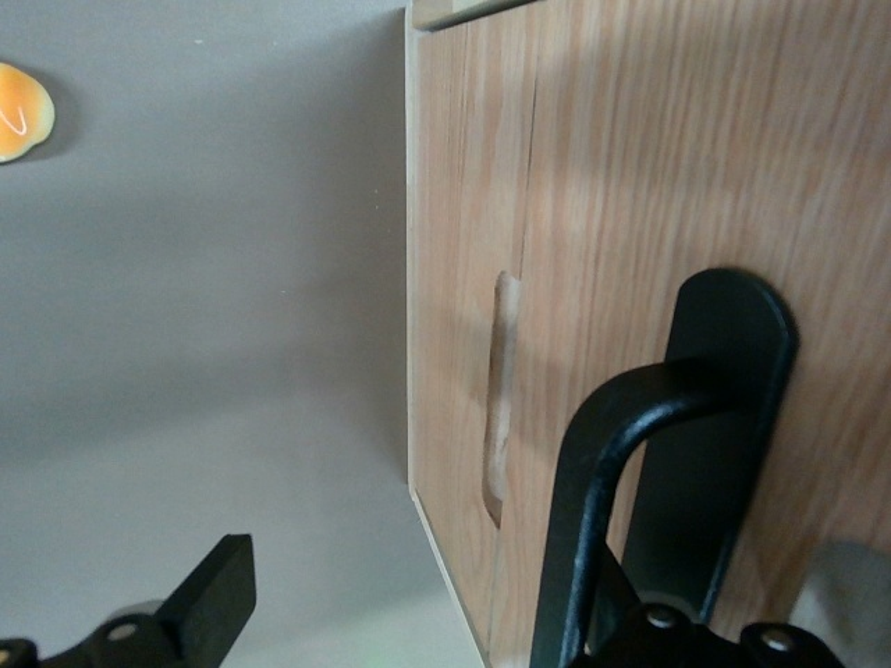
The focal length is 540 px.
Question: The top drawer at pixel (x=696, y=167) relative to the end effector axis, up/down, as seen from the wrist camera? (Unit: centimetres) No need to be exact. Reply in plain English.
Answer: The gripper's vertical error to the top drawer at pixel (x=696, y=167), expressed in its own frame, is 10 cm up.

Question: left or right for the top drawer at pixel (x=696, y=167)
Reply in plain English.
Answer: The lateral correction needed for the top drawer at pixel (x=696, y=167) is to the right.

